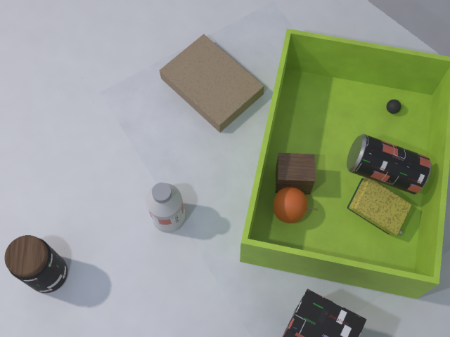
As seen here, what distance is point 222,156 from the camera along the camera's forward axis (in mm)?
1120

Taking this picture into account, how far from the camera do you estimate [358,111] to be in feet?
3.770

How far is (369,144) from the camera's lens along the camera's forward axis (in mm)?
971

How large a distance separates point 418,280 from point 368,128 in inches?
12.93

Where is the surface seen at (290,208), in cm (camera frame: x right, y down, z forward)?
(10.9, 6.6, 101.6)

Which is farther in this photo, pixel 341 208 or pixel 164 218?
pixel 341 208

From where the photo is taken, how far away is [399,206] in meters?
1.028

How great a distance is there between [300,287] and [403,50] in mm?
446

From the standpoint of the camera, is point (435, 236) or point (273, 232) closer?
point (435, 236)

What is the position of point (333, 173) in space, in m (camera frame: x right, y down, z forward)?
(0.195, 0.009, 1.102)

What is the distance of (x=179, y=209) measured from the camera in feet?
3.261

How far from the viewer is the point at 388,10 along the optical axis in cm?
200.0

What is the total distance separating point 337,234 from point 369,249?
0.197 feet

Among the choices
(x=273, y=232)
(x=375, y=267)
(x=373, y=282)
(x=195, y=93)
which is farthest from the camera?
(x=195, y=93)

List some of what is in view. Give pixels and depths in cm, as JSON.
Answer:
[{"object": "bottle", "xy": [166, 207], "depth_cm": 97.2}, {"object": "block", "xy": [295, 171], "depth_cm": 103.3}]

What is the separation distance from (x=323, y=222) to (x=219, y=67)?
0.349 metres

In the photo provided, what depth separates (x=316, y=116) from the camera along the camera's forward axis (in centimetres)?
114.6

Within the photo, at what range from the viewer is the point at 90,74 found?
1189 millimetres
